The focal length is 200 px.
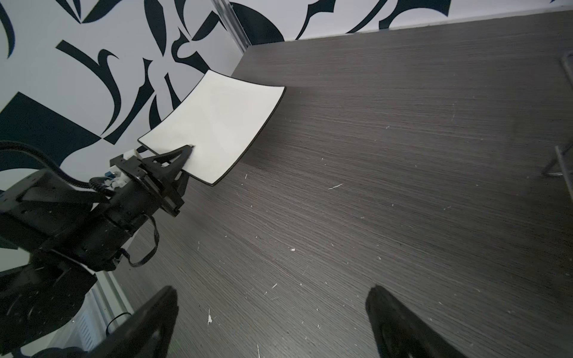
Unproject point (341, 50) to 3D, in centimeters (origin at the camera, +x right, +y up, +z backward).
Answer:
(15.1, 27.3, -44.5)

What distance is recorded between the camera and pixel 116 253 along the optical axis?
0.283 metres

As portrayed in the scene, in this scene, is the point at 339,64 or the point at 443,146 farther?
the point at 339,64

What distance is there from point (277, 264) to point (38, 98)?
532mm

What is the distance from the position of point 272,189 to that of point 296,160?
69mm

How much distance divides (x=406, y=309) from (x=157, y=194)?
318 millimetres

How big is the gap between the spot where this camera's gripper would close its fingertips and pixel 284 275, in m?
0.230

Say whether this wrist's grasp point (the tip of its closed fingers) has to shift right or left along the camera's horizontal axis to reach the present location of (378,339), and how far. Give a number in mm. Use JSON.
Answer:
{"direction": "right", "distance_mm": 46}

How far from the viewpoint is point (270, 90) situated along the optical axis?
0.377m

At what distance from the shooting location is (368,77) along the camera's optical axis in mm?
385

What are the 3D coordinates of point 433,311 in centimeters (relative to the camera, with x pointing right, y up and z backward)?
(17.6, -13.3, -22.0)

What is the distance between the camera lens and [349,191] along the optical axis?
0.314 m

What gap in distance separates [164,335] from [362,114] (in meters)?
0.384

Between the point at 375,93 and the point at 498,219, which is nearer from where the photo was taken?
the point at 498,219

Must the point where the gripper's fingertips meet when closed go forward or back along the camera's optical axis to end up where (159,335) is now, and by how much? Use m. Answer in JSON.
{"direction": "back", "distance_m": 0.025}

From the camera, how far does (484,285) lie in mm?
211

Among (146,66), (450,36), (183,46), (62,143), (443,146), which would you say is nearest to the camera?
(443,146)

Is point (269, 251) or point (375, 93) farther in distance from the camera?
point (375, 93)

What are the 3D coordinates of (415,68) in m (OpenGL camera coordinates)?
(0.246, 0.182, -0.346)

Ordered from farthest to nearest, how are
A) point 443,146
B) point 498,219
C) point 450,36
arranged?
point 450,36 > point 443,146 > point 498,219

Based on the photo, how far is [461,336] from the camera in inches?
8.02

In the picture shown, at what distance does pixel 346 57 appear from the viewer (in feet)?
1.404

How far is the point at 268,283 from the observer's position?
1.030 ft

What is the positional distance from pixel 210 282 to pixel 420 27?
1.928 ft

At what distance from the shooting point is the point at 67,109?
41.4 centimetres

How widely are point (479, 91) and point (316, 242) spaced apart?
12.23 inches

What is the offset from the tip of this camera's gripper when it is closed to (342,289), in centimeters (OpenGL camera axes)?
(9.2, -8.4, -17.2)
